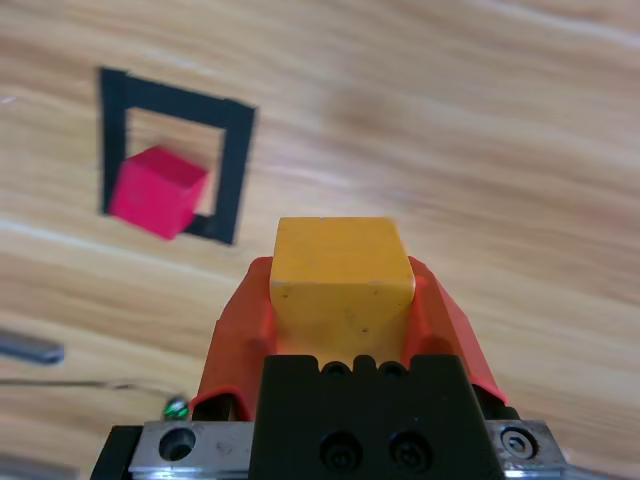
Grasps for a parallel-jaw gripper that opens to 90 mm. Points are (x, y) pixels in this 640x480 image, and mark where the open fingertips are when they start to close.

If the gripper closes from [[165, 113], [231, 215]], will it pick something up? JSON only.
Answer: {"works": false, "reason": "slips"}

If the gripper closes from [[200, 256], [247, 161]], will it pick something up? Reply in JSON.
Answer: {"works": false, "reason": "misses"}

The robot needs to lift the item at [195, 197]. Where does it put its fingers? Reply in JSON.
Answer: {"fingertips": [[113, 166], [222, 211]]}

